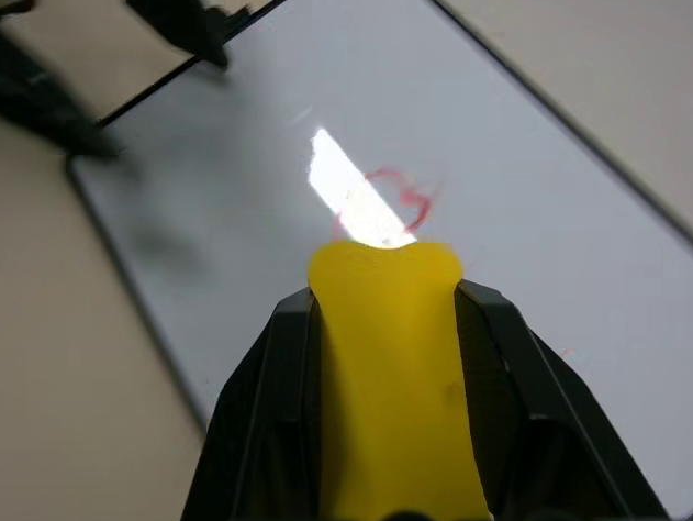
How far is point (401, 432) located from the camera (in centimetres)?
8.4

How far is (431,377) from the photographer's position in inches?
3.48

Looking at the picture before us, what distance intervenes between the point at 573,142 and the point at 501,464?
0.619 ft

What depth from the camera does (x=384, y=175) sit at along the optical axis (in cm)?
21.4

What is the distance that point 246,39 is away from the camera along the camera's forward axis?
0.245m

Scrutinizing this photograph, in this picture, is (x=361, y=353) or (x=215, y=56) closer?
(x=361, y=353)

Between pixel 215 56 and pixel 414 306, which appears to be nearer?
pixel 414 306

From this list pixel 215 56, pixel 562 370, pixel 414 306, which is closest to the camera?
pixel 562 370

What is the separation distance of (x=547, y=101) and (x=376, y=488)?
207 mm

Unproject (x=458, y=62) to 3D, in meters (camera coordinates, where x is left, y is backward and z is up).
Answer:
(-0.059, -0.227, 0.104)

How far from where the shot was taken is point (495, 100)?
0.219 meters

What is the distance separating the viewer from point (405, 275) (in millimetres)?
99

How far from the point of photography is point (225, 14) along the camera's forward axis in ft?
0.810

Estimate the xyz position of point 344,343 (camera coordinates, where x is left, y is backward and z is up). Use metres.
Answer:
(0.000, -0.091, -0.017)

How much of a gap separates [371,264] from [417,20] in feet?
0.637

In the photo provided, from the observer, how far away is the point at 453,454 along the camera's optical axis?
8.2cm

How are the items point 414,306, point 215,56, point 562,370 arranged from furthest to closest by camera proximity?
point 215,56 → point 414,306 → point 562,370

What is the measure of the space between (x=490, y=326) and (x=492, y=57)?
19.8cm

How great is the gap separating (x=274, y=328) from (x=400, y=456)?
34mm

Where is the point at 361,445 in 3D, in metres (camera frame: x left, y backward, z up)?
(-0.003, -0.083, -0.036)

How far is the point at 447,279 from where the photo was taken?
0.326 feet

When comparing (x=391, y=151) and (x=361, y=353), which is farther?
(x=391, y=151)

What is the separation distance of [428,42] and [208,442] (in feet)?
0.766
